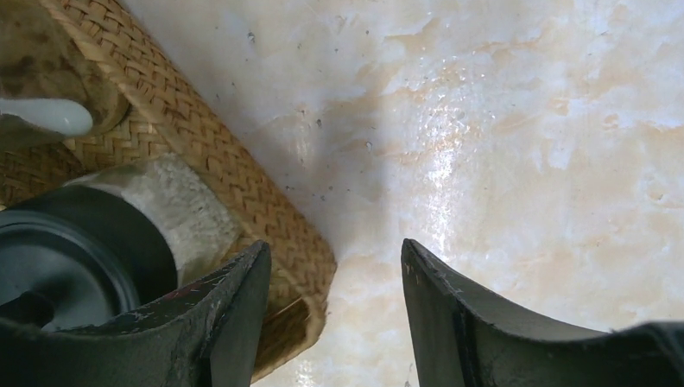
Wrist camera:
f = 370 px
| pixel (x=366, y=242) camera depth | 22.4cm |
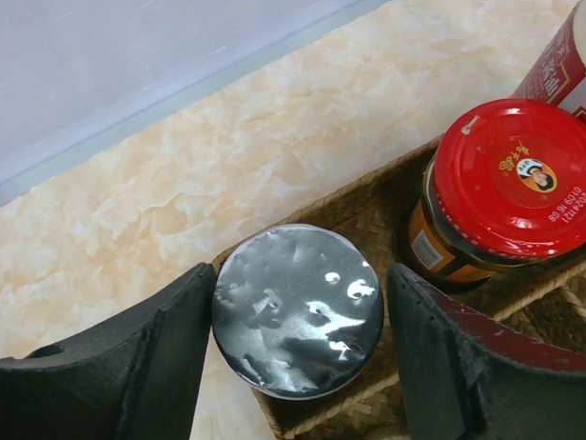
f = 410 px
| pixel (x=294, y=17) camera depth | 35.2cm |
